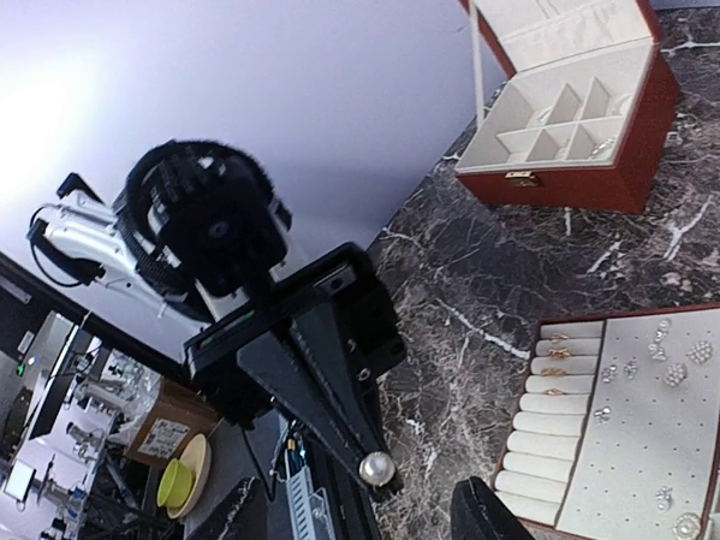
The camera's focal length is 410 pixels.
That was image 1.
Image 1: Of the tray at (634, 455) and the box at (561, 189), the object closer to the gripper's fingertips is the tray.
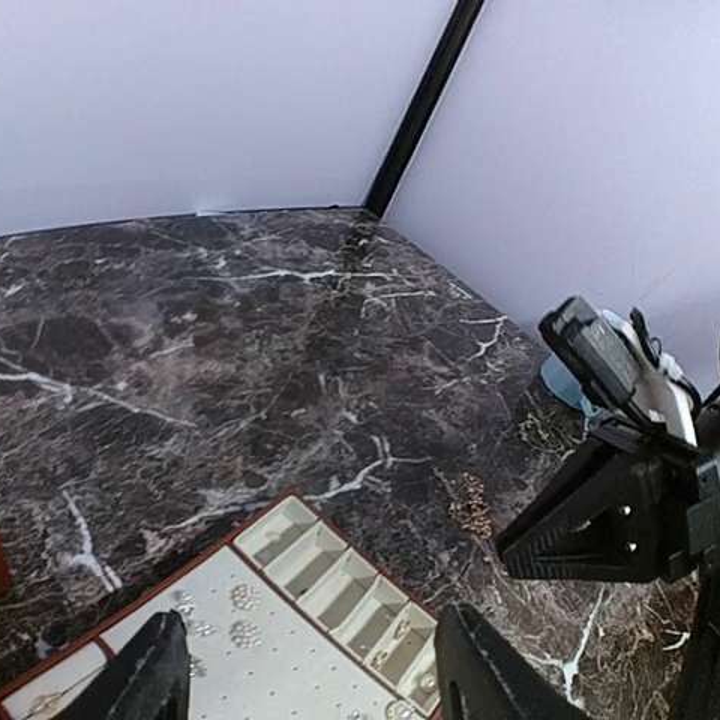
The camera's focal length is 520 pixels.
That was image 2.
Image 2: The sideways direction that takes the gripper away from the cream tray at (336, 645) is left.
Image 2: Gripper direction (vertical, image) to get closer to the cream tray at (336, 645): down.
